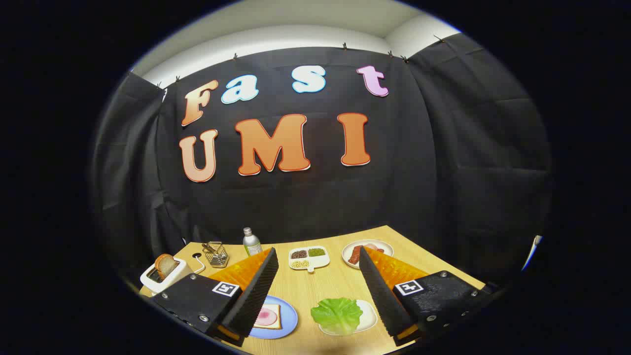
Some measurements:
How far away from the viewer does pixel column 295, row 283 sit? 0.419 m
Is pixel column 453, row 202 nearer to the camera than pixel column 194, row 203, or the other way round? pixel column 453, row 202
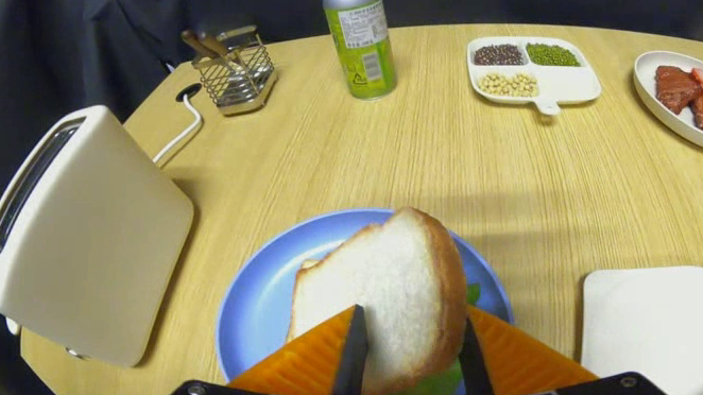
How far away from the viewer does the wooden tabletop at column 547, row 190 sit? 0.272 m
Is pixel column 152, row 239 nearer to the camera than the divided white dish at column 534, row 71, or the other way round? pixel column 152, row 239
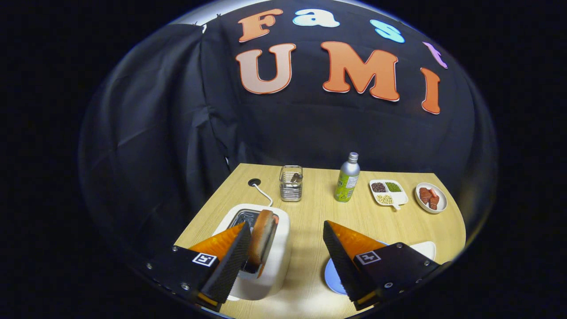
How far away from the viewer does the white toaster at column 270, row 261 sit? 0.156 m
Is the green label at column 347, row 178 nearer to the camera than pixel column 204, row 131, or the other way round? the green label at column 347, row 178
